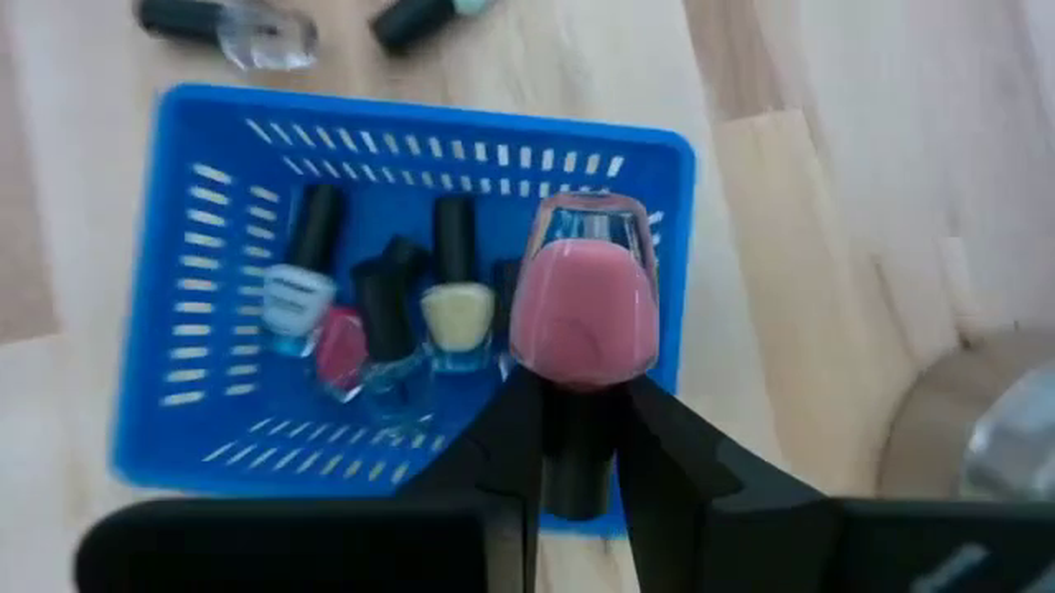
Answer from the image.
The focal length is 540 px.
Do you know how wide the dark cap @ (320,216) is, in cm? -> about 1.5 cm
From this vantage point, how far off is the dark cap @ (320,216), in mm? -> about 193 mm
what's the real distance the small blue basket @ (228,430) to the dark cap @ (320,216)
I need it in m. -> about 0.079 m
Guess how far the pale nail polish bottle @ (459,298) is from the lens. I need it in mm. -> about 187 mm
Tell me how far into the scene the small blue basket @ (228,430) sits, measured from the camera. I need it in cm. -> about 17.3 cm
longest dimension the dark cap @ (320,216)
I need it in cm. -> about 3.1 cm
